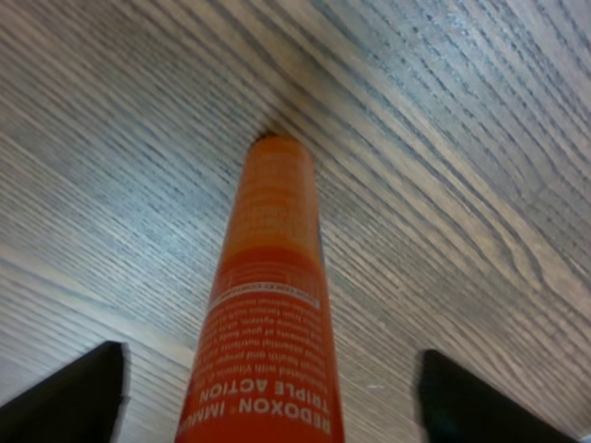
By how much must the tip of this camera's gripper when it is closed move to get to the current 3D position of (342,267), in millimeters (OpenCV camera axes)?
(28, -13, 87)

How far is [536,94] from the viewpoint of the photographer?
144mm

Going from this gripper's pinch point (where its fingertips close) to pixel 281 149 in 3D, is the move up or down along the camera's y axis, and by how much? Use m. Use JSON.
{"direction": "up", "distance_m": 0.059}

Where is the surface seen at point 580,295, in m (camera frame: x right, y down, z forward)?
(0.130, 0.034, 0.190)

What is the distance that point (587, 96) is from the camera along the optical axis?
145 millimetres

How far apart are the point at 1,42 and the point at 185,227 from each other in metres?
0.09

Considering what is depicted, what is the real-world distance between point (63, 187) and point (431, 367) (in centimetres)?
15.3

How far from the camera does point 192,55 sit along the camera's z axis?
136 mm

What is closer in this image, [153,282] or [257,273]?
[257,273]

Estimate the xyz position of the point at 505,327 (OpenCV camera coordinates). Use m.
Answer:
(0.102, 0.052, 0.201)

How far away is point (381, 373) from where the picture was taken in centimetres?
21.9

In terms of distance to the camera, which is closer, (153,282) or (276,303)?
(276,303)

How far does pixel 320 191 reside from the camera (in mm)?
163

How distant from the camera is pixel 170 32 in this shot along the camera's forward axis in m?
0.13

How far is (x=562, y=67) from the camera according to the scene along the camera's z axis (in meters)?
0.14

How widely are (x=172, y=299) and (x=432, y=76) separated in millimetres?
148

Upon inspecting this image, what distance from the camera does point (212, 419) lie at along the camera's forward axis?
60 millimetres

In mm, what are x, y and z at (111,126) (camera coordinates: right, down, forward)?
(-70, -36, 148)

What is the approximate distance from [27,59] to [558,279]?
0.769ft

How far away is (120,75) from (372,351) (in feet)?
0.57

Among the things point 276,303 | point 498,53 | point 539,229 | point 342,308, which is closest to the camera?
point 276,303

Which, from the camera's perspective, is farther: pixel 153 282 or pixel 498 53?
pixel 153 282

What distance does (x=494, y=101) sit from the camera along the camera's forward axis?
0.14 m

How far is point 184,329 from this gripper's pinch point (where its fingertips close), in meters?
0.12

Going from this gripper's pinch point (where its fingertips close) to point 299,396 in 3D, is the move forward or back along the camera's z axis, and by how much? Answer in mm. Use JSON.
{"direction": "back", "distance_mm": 34}

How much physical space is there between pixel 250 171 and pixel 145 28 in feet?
0.20

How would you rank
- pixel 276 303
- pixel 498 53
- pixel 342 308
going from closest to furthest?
pixel 276 303, pixel 498 53, pixel 342 308
